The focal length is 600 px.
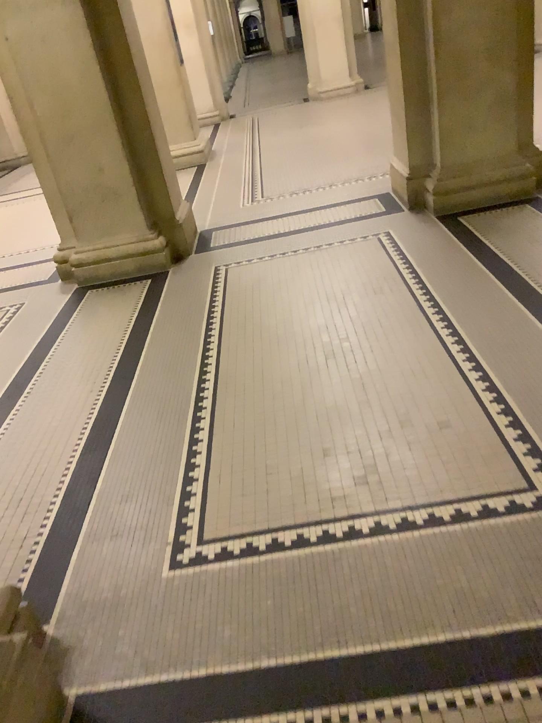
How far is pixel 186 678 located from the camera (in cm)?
149

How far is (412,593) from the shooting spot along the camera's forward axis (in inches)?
62.1

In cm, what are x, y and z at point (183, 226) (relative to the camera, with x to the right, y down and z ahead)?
(-65, -97, 454)

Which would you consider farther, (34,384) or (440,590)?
(34,384)

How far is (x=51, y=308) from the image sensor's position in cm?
418

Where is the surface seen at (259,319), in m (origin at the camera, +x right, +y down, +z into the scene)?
(-0.05, -0.19, 3.28)

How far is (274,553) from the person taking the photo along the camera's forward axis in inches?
70.6

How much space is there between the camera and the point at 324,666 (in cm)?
143

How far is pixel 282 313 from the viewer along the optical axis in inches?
129

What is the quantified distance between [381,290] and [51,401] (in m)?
1.83

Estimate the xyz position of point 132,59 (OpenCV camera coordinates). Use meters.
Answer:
(-0.92, -1.97, 4.01)

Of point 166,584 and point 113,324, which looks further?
point 113,324

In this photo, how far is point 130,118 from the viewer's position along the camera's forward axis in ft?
13.4

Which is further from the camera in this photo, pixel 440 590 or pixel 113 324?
pixel 113 324

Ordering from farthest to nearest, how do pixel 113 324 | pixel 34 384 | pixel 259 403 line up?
pixel 113 324 → pixel 34 384 → pixel 259 403

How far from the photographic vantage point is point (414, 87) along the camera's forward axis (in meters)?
4.11

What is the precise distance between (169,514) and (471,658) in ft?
3.43

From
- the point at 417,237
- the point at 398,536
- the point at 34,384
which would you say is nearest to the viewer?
the point at 398,536

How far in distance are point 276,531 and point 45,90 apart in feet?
11.0

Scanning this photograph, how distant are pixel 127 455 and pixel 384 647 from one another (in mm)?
1299

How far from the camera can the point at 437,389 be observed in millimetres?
2369

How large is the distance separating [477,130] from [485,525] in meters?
3.17

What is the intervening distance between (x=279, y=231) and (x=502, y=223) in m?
1.63
